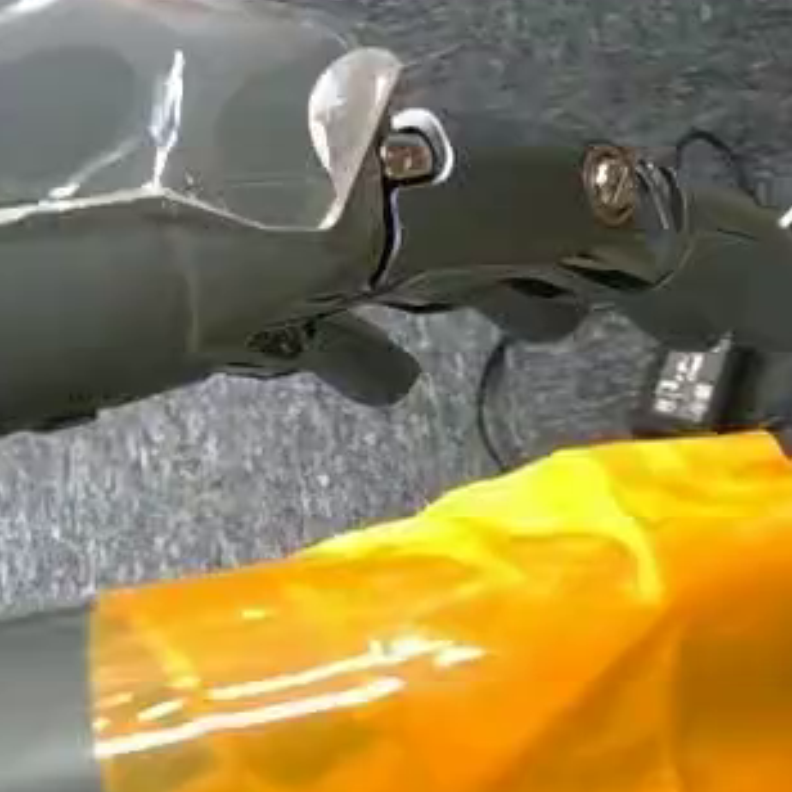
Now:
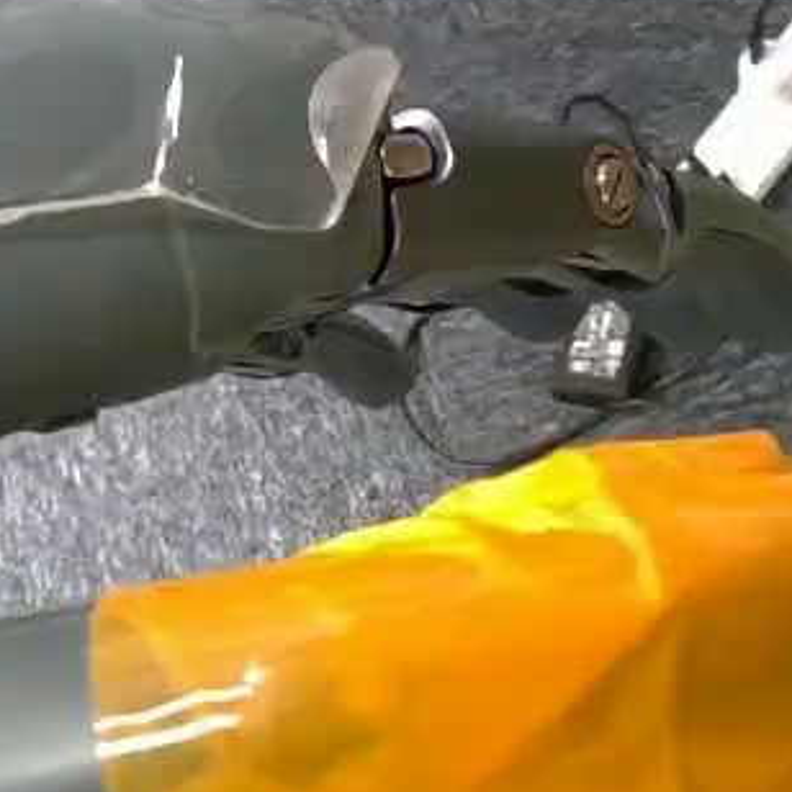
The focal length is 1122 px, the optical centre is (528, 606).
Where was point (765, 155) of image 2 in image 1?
out of view
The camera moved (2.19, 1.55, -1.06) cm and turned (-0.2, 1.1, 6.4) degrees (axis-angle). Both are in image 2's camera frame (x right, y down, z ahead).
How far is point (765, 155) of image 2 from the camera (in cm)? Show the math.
Match in image 1: out of view, so can't triangulate
Depth ≈ 65.7 cm
